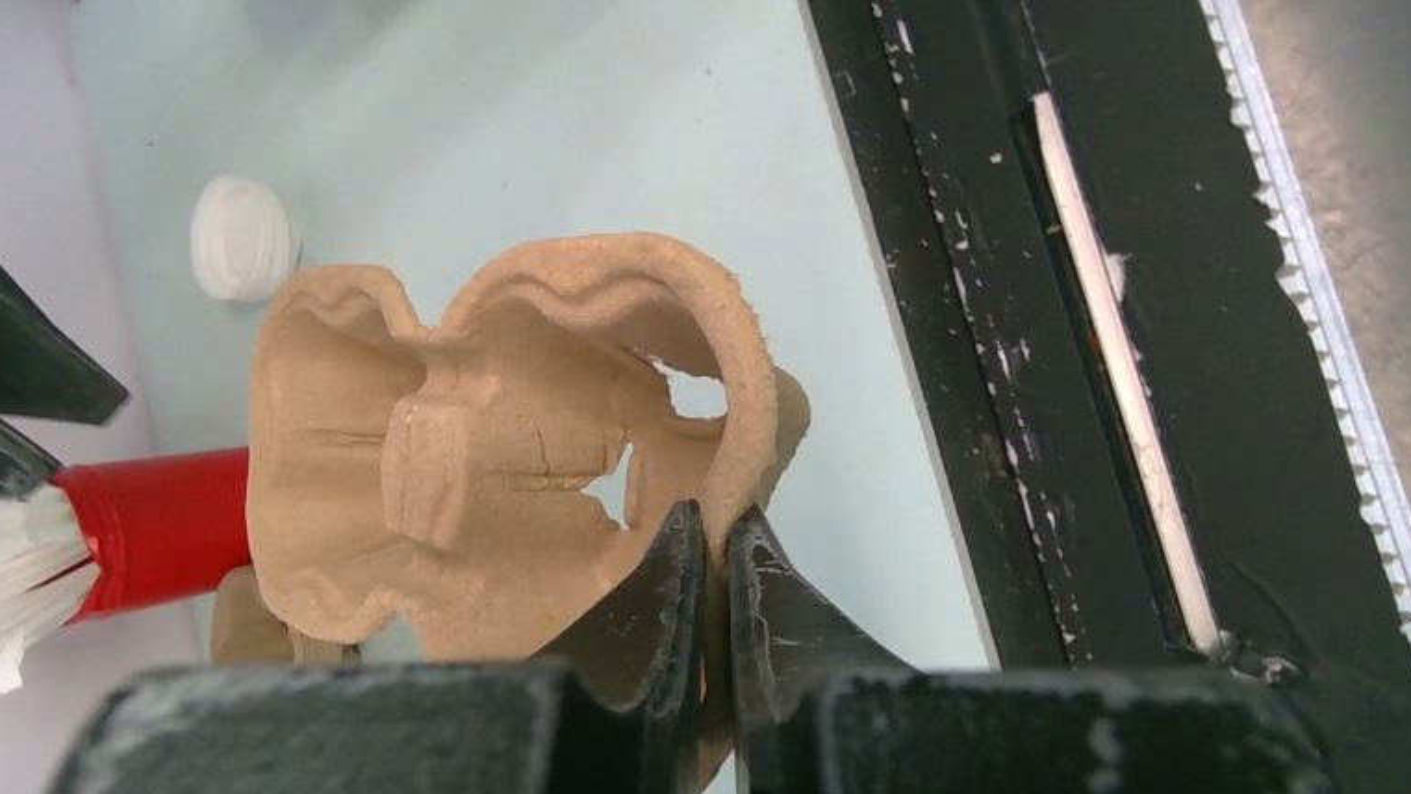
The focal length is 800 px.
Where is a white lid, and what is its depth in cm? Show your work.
Pixel: (245, 243)
Endpoints: (245, 179), (245, 301)
Size in pixels = 301 - 179 = 122 px
True size ≈ 9.1 cm
Distance from the camera = focal length × true size / size in pixels = 800 × 9.1 / 122 = 59.7 cm
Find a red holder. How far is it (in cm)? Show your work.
Pixel: (158, 507)
Endpoints: (148, 459), (168, 599)
Size in pixels = √((168 - 148)² + (599 - 459)²) = 141 px
True size ≈ 9.6 cm
Distance from the camera = focal length × true size / size in pixels = 800 × 9.6 / 141 = 54.5 cm
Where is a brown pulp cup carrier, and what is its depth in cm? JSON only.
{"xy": [436, 435], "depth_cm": 18.3}
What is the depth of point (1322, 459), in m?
0.291
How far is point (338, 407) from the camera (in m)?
0.255
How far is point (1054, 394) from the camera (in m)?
0.339
